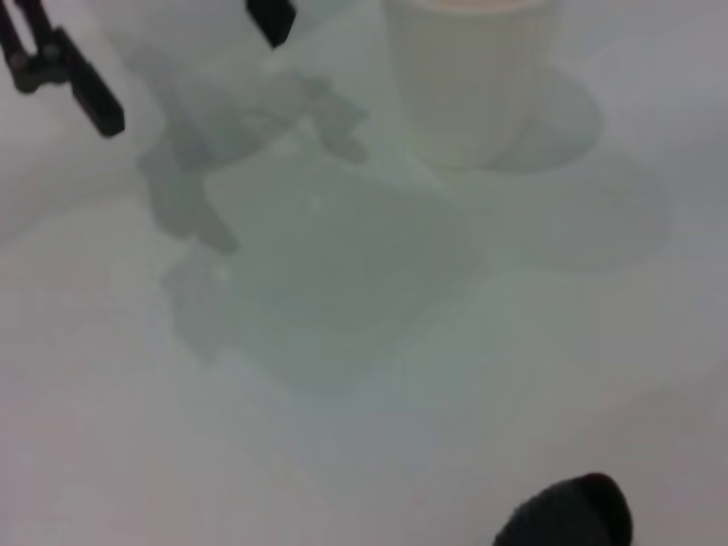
What is the distance between the camera and pixel (243, 366)? I need it in cm. Roughly is fine.
Answer: roughly 27 centimeters
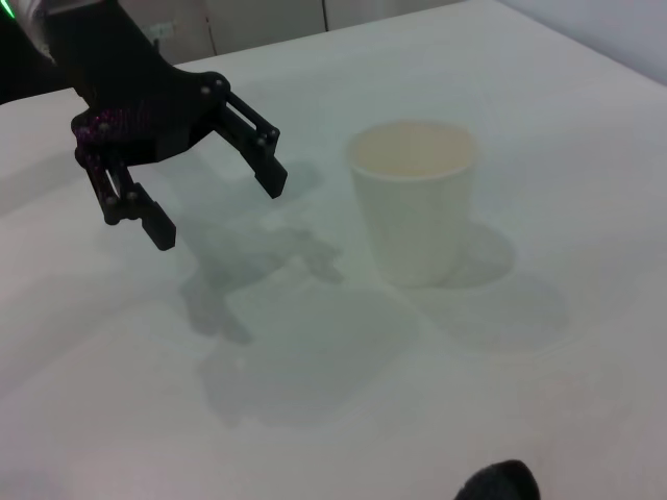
What is the distance between the camera and pixel (204, 418)? I need it in cm. Roughly is fine.
Answer: roughly 33 centimeters
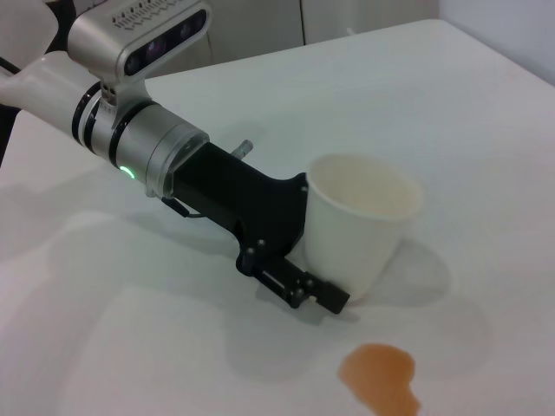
What is the distance between the camera and pixel (486, 335)? I need it in cm. Roughly is fine.
Answer: roughly 35 centimeters
